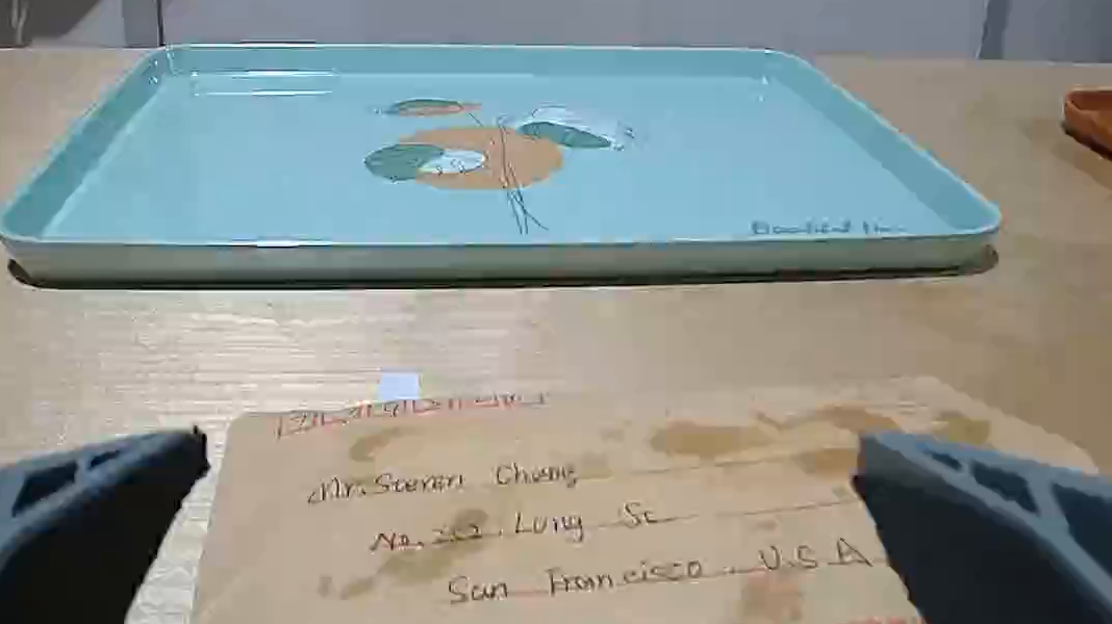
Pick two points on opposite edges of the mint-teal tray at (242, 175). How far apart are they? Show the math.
Real size ~ 34.4 cm
Opposite edges: (37, 167), (937, 159)
Size in pixels = sqrt((937 - 37)**2 + (167 - 159)**2) = 900 px
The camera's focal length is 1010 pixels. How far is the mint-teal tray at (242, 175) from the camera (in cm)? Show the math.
Depth = focal length * real size / size in pixels = 1010 * 34.4 / 900 = 38.6 cm
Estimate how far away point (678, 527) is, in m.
0.18
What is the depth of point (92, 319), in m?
0.29
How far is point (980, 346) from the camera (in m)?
0.30
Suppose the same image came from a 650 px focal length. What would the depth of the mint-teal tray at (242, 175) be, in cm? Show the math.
Depth = focal length * real size / size in pixels = 650 * 34.4 / 900 = 24.8 cm
